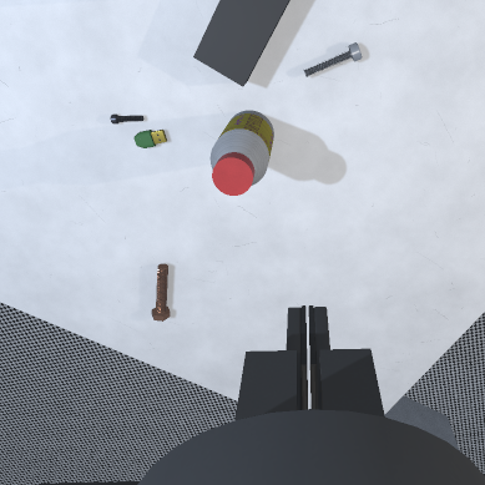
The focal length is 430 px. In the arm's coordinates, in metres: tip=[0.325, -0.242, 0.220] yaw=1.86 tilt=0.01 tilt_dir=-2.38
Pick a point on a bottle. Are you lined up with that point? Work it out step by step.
Bottle: at (242, 152)
Going straight down, the gripper lands at: (304, 125)
Offset right in the picture ≈ -0.047 m
Offset up in the picture ≈ 0.007 m (measured in the arm's xy plane; from this camera angle, the point appears below the landing spot)
Picture right, in the arm's axes = (cos(yaw), sin(yaw)) = (cos(1.86), sin(1.86)) = (-0.285, 0.958)
Picture up, in the arm's axes = (-sin(yaw), cos(yaw)) = (-0.958, -0.285)
Move = offset right · picture right + offset up · picture up = -0.047 · (-0.285, 0.958) + 0.007 · (-0.958, -0.285) = (0.007, -0.047) m
New position = tip + move = (0.325, -0.242) + (0.007, -0.047) = (0.332, -0.289) m
Distance to move = √(0.007² + (-0.047)²) = 0.048 m
Lined up (within 0.02 m)? 0.048 ≥ 0.02, so no
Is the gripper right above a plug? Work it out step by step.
Plug: at (150, 139)
Going straight down, the gripper lands at: (304, 125)
Offset right in the picture ≈ -0.149 m
Offset up in the picture ≈ -0.008 m
Picture right, in the arm's axes = (cos(yaw), sin(yaw)) = (cos(1.86), sin(1.86)) = (-0.285, 0.958)
Picture up, in the arm's axes = (-sin(yaw), cos(yaw)) = (-0.958, -0.285)
Move = offset right · picture right + offset up · picture up = -0.149 · (-0.285, 0.958) + (-0.008) · (-0.958, -0.285) = (0.050, -0.140) m
New position = tip + move = (0.325, -0.242) + (0.050, -0.140) = (0.375, -0.382) m
Distance to move = √(0.050² + (-0.140)²) = 0.149 m
Lined up (within 0.02 m)? 0.149 ≥ 0.02, so no
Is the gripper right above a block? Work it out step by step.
Block: at (246, 15)
Going straight down, the gripper lands at: (304, 125)
Offset right in the picture ≈ -0.046 m
Offset up in the picture ≈ 0.100 m
Picture right, in the arm's axes = (cos(yaw), sin(yaw)) = (cos(1.86), sin(1.86)) = (-0.285, 0.958)
Picture up, in the arm's axes = (-sin(yaw), cos(yaw)) = (-0.958, -0.285)
Move = offset right · picture right + offset up · picture up = -0.046 · (-0.285, 0.958) + 0.100 · (-0.958, -0.285) = (-0.083, -0.073) m
New position = tip + move = (0.325, -0.242) + (-0.083, -0.073) = (0.242, -0.315) m
Distance to move = √((-0.083)² + (-0.073)²) = 0.111 m
Lined up (within 0.02 m)? 0.111 ≥ 0.02, so no
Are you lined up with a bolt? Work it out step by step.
Bolt: at (352, 54)
Going straight down, the gripper lands at: (304, 125)
Offset right in the picture ≈ 0.044 m
Offset up in the picture ≈ 0.067 m
Picture right, in the arm's axes = (cos(yaw), sin(yaw)) = (cos(1.86), sin(1.86)) = (-0.285, 0.958)
Picture up, in the arm's axes = (-sin(yaw), cos(yaw)) = (-0.958, -0.285)
Move = offset right · picture right + offset up · picture up = 0.044 · (-0.285, 0.958) + 0.067 · (-0.958, -0.285) = (-0.077, 0.023) m
New position = tip + move = (0.325, -0.242) + (-0.077, 0.023) = (0.248, -0.219) m
Distance to move = √((-0.077)² + 0.023²) = 0.080 m
Lined up (within 0.02 m)? 0.080 ≥ 0.02, so no
